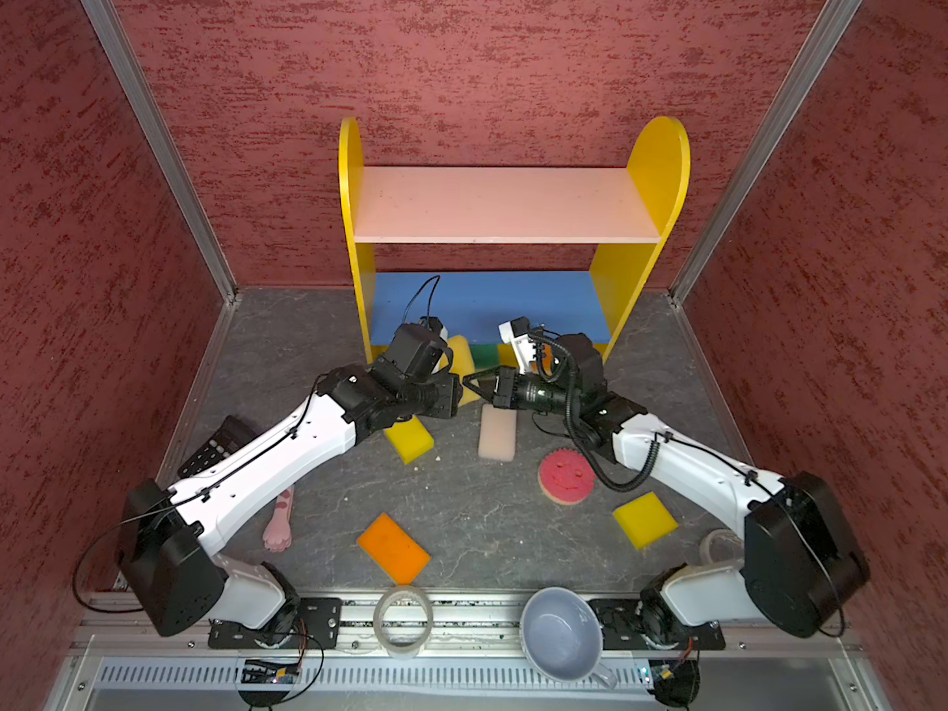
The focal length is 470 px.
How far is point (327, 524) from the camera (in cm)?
85.6
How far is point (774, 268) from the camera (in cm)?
94.5
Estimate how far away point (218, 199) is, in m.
1.073
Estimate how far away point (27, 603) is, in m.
0.652
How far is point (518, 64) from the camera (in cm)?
83.9
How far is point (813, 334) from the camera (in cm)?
83.9
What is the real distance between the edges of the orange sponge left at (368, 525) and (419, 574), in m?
0.119
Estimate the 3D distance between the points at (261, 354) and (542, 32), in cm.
86.8
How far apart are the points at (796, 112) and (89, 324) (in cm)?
131.0
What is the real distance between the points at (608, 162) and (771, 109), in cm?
30.3
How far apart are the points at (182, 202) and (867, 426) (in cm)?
133.9
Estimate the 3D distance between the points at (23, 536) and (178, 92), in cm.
77.5
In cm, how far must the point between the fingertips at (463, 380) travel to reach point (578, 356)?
22.1
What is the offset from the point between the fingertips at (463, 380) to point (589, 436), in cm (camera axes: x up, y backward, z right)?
-5.8, 16.8, 15.7
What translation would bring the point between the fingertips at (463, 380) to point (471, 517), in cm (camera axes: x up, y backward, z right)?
-26.0, -7.5, 2.0
